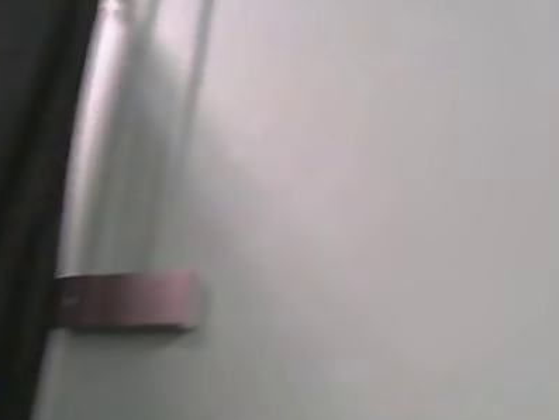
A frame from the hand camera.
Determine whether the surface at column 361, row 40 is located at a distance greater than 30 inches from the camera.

yes

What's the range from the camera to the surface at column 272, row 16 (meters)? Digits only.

0.992

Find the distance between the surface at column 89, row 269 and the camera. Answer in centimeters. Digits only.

96.9

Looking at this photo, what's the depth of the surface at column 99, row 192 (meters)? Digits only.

1.027

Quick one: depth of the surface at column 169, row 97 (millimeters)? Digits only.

1030

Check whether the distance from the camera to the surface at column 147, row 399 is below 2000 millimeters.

yes

